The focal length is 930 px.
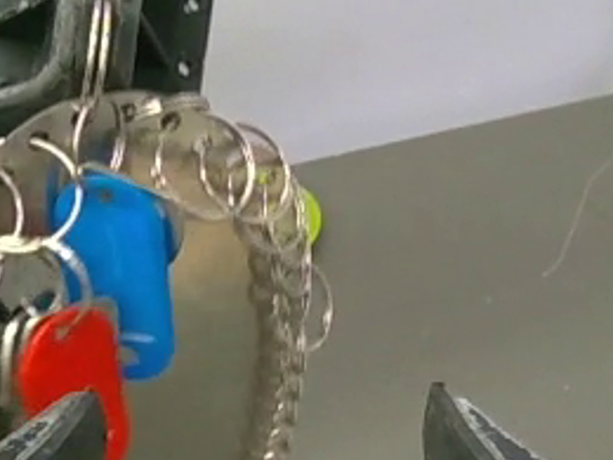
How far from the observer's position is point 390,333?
709 mm

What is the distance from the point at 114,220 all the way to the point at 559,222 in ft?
2.310

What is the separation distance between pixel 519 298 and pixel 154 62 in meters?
0.553

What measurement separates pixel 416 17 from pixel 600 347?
1.276 feet

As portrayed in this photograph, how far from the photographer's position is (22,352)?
16.9 cm

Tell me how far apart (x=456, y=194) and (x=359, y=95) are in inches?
6.32

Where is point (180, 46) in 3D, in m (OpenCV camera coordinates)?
(-0.034, -0.049, 0.249)

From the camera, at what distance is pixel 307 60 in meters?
0.903

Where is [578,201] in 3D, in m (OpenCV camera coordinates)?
(0.247, -0.025, 0.849)

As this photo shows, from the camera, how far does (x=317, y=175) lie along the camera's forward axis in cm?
88.4

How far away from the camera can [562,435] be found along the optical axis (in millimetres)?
629

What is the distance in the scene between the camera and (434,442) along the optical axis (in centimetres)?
14.0

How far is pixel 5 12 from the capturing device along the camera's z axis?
0.226 meters

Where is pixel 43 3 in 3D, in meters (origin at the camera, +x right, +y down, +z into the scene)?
(-0.064, -0.055, 0.225)

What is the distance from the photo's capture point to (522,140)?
93.2 cm

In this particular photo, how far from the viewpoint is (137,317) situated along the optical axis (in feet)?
0.582
